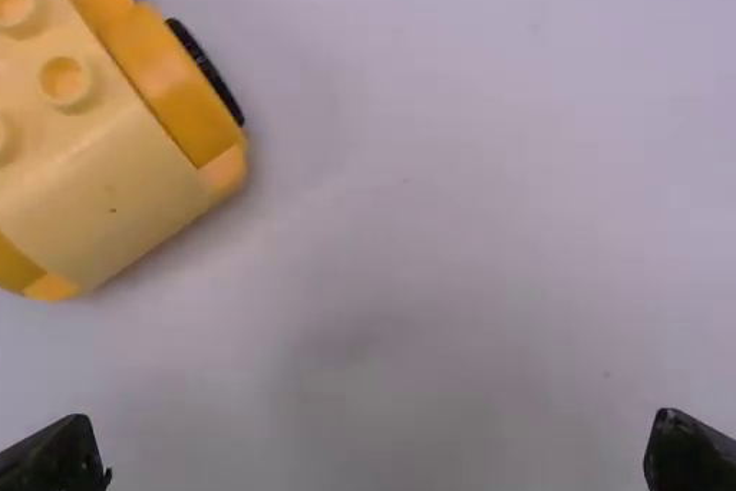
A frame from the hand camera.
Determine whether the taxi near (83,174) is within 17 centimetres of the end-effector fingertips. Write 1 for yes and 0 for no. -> 1
